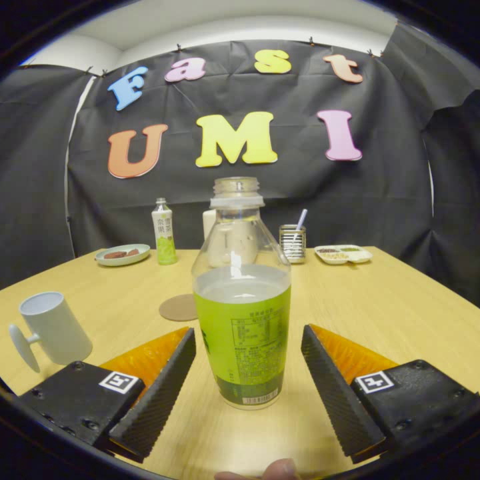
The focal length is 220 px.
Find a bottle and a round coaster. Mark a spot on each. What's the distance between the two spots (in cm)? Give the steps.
Bottle: at (241, 267), depth ≈ 11.8 cm
Round coaster: at (179, 311), depth ≈ 32.9 cm
Offset in the image plane ≈ 16.2 cm
Depth offset = 32.9 − 11.8 = 21.1 cm
Straight-line distance = √(offset in the image plane² + depth offset²) = √(16.2² + 21.1²) = 26.6 cm
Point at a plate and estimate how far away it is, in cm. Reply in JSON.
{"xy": [110, 262], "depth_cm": 56.8}
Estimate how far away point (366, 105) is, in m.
0.639
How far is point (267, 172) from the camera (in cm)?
76.4
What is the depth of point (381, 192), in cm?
72.1
